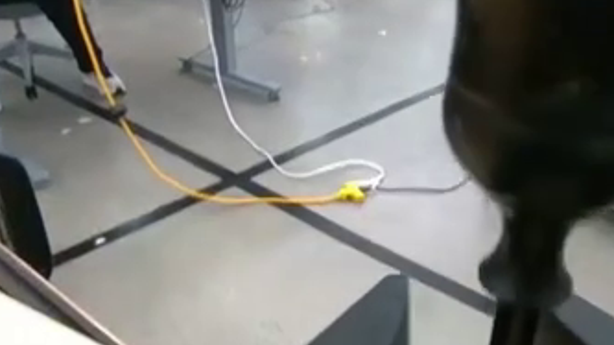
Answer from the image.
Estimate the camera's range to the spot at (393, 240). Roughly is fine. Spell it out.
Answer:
Seven feet
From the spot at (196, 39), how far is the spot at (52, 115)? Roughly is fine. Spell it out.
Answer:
Four feet
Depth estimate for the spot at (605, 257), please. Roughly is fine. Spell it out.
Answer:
Six feet
